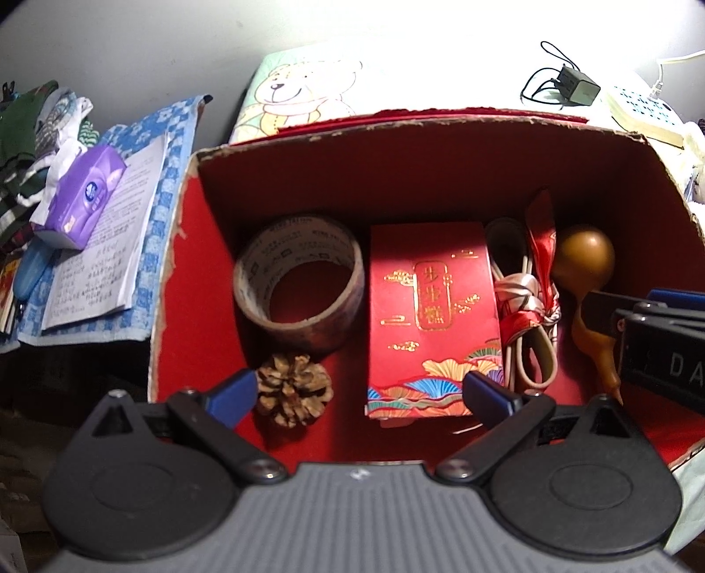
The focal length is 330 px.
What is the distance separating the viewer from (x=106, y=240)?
332 mm

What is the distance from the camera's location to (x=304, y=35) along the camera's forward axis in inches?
17.17

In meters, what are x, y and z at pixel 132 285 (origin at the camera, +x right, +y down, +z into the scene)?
(-0.253, -0.007, 0.296)

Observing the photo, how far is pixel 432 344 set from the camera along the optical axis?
0.621ft

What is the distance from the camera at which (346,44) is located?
439 mm

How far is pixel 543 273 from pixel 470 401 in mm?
124

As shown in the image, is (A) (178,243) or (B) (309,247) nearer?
(A) (178,243)

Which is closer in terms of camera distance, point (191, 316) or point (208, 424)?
point (208, 424)

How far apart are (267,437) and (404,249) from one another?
0.16 metres

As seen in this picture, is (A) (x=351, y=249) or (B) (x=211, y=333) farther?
(A) (x=351, y=249)

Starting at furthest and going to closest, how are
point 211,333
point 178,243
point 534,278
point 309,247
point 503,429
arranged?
point 309,247
point 534,278
point 211,333
point 178,243
point 503,429

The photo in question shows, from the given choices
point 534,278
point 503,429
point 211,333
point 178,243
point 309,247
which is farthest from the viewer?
point 309,247

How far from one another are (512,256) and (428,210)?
0.07m

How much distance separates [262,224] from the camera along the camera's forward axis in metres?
0.22

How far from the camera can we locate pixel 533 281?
19.6 cm

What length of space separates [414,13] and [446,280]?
0.51 meters

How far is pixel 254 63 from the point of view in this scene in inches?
18.59

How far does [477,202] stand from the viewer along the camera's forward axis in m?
0.22

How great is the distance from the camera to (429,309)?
7.80 inches

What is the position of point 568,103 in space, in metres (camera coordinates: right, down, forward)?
(0.298, -0.273, 0.345)

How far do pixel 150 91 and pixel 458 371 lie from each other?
2.372ft

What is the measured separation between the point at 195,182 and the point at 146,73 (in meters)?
0.56

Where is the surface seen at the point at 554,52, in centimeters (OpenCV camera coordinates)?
(36.6, -45.8, 41.6)
